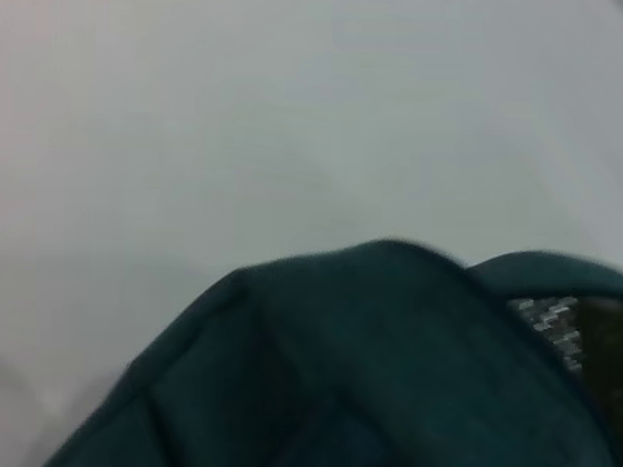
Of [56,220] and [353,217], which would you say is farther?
[353,217]

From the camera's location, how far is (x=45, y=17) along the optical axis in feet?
1.460

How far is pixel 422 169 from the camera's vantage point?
1.748ft

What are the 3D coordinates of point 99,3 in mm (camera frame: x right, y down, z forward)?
(-103, -111, 467)

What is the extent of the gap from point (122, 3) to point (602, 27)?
418 mm

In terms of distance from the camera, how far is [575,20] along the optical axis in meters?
0.725

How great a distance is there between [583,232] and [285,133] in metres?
0.211

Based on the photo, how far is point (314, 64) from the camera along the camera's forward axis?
0.531 m

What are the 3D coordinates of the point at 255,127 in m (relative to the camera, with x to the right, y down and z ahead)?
(-0.028, -0.054, 0.480)

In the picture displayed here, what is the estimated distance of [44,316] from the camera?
36.2 centimetres

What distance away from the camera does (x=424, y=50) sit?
0.596 metres

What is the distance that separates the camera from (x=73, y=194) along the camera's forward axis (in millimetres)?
400

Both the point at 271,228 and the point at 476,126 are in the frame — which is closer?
the point at 271,228

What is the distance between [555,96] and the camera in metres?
0.652

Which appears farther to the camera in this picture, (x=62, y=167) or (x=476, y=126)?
(x=476, y=126)

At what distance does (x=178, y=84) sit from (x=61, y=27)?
60 mm

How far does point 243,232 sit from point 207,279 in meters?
0.035

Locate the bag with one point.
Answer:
[364,430]
